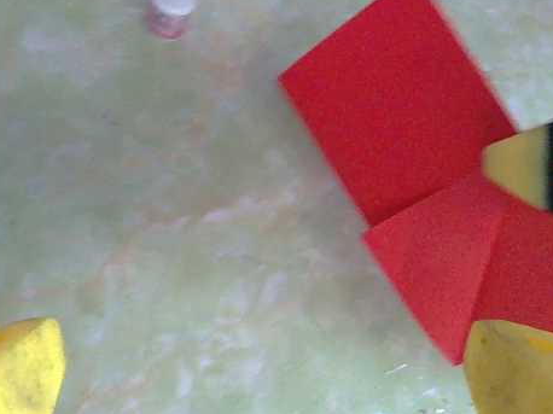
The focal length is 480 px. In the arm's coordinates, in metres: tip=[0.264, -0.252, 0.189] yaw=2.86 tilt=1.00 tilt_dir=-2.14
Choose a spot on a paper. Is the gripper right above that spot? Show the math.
Paper: pixel (415, 118)
Spot straight below the gripper: (125, 353)
Offset right in the image ≈ 0.122 m
Offset up in the image ≈ 0.117 m
Image right, in the arm's axes = (cos(yaw), sin(yaw)) = (cos(2.86), sin(2.86)) = (-0.961, 0.278)
Image up, in the arm's axes = (-sin(yaw), cos(yaw)) = (-0.278, -0.961)
Move = offset right × image right + offset up × image up = 0.122 × (-0.961, 0.278) + 0.117 × (-0.278, -0.961) = (-0.150, -0.079) m
Goal = tip + move = (0.264, -0.252) + (-0.150, -0.079) = (0.114, -0.331) m
Length of the move = √((-0.150)² + (-0.079)²) = 0.170 m
Lined up (within 0.02 m)? 0.170 ≥ 0.02, so no
